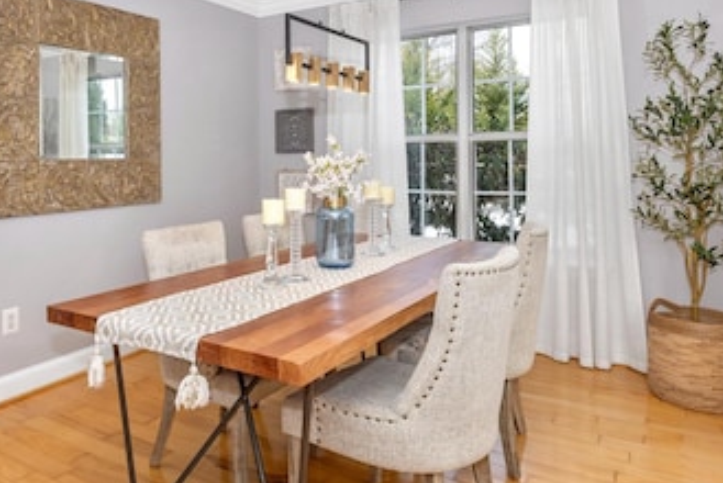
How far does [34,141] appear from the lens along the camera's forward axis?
2.87m

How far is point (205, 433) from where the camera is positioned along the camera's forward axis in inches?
107

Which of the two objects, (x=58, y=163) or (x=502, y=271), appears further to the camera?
(x=58, y=163)

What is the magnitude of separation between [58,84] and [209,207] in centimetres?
149

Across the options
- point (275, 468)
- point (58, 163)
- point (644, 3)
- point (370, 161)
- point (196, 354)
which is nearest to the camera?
point (196, 354)

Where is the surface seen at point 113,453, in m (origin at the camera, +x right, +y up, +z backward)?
(-1.03, -0.86, -2.51)

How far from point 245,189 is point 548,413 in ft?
8.30

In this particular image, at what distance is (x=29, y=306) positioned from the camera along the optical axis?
3.00 m

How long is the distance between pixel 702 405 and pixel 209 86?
10.8 ft

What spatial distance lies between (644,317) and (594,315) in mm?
244

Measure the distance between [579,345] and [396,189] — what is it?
139cm

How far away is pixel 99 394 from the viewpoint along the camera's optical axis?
10.1ft

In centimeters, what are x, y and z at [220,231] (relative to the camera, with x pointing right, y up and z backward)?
(-69, 5, -292)

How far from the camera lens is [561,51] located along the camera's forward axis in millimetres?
3706

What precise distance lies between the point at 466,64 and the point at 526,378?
1.96 meters

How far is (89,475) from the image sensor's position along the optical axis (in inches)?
91.7

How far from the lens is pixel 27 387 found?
9.89 ft

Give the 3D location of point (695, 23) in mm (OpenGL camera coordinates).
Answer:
(1726, 1181, -3494)

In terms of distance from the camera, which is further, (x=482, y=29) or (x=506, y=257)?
(x=482, y=29)

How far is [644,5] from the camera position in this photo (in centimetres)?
360

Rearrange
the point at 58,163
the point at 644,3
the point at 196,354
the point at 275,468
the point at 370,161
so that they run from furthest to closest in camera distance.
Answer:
1. the point at 370,161
2. the point at 644,3
3. the point at 58,163
4. the point at 275,468
5. the point at 196,354

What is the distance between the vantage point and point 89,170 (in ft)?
10.5

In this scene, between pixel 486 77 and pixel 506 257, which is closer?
pixel 506 257
